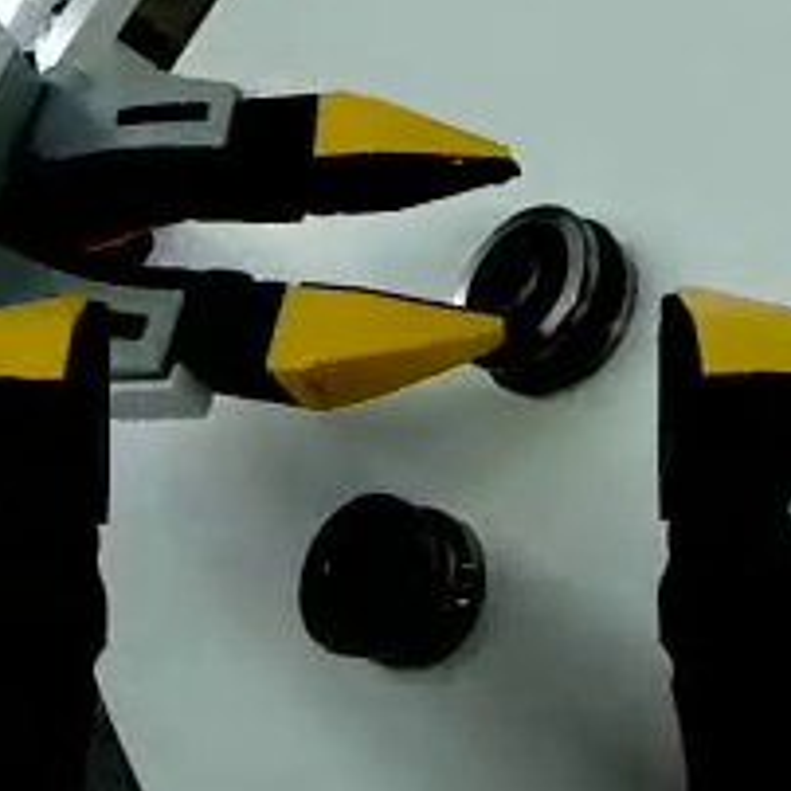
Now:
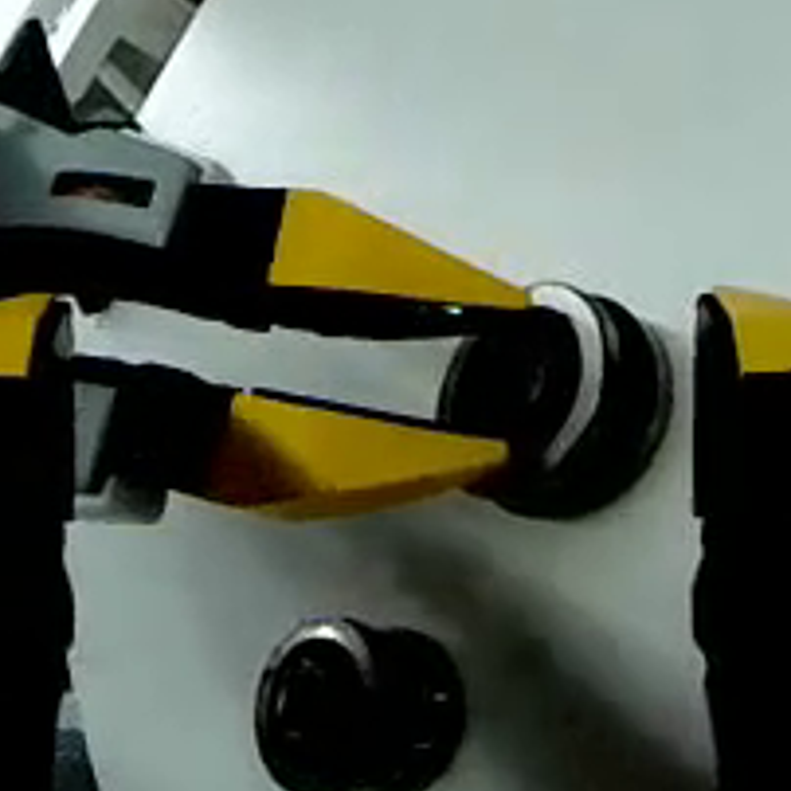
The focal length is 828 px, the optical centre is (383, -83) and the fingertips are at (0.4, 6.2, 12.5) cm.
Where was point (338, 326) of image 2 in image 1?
[367, 204]
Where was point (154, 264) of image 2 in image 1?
[215, 166]
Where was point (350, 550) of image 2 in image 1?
[380, 432]
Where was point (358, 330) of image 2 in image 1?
[384, 204]
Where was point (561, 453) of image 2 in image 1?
[557, 323]
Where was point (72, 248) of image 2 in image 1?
[139, 163]
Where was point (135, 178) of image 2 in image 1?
[189, 102]
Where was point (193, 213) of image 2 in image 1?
[243, 120]
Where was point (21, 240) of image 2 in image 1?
[91, 165]
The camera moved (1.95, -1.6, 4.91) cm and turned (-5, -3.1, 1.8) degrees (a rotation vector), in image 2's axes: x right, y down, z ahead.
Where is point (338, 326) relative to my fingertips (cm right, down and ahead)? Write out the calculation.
Match in image 1: (367, 204)
Lens distortion: too large to triangulate
Depth ≈ 13.8 cm
Right of the camera ≈ -0.8 cm
Down from the camera ≈ 7.5 cm
From the fingertips = (right, down, depth) - fingertips = (-0.8, 7.5, 13.8) - (0.4, 6.2, 12.5) = (-1.2, 1.3, 1.3) cm
Between the fingers? maybe
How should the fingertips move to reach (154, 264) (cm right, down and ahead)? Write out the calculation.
Match in image 1: (215, 166)
Lens distortion: too large to triangulate
Depth ≈ 14.4 cm
Right of the camera ≈ -4.4 cm
Down from the camera ≈ 6.6 cm
From the fingertips = (right, down, depth) - fingertips = (-4.4, 6.6, 14.4) - (0.4, 6.2, 12.5) = (-4.8, 0.4, 1.9) cm
Between the fingers? no
